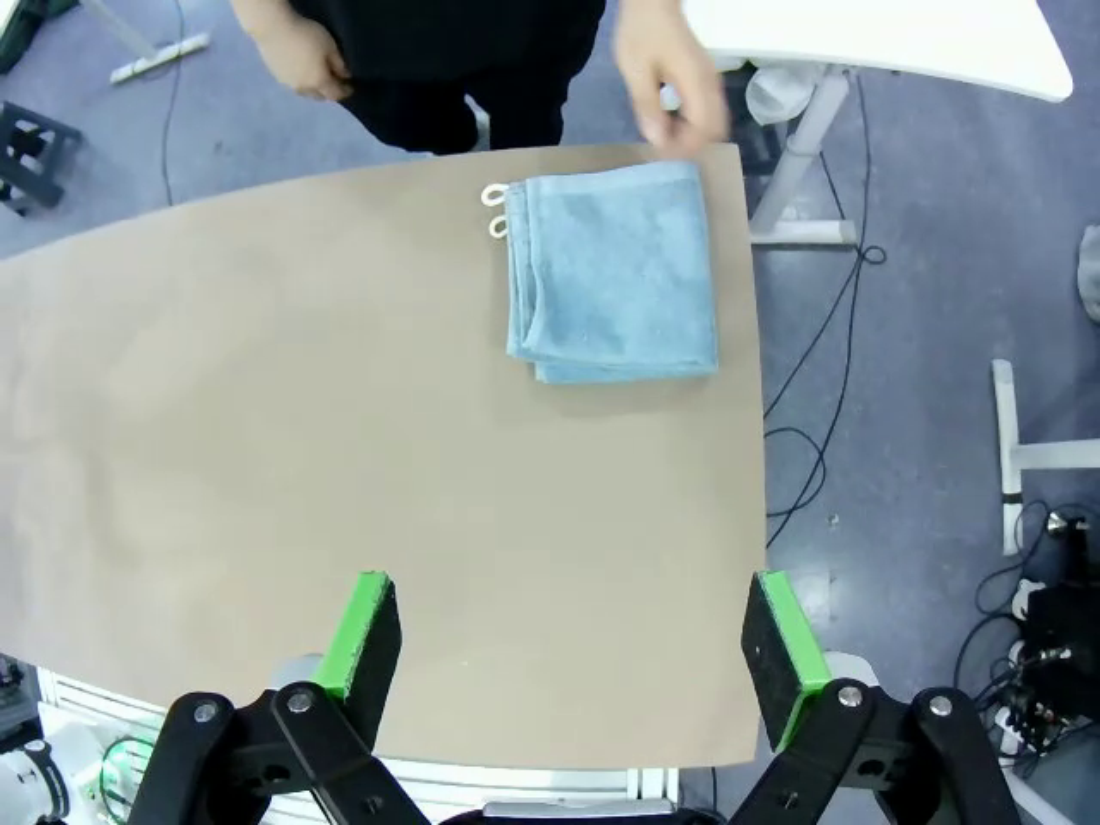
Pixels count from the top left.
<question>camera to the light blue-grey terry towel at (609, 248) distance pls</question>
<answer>54.1 centimetres.</answer>
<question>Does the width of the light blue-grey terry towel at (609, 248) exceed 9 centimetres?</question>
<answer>Yep.</answer>
